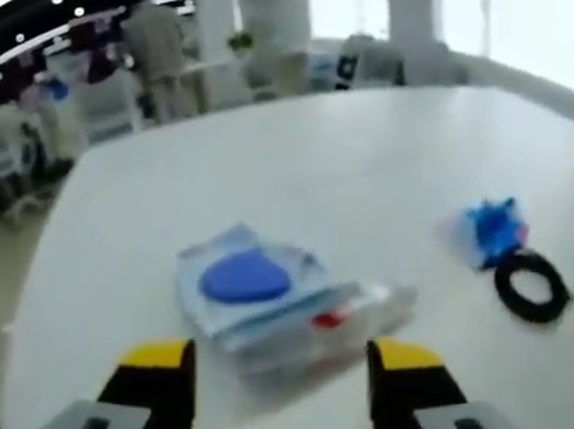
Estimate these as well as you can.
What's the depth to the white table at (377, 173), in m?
Roughly 0.500m.
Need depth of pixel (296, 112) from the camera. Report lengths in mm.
Looks like 856mm.
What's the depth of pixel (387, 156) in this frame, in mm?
Estimated at 563mm.
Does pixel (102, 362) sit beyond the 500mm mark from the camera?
no
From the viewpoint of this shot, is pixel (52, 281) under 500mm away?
yes
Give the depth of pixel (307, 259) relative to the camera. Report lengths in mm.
Estimated at 276mm.
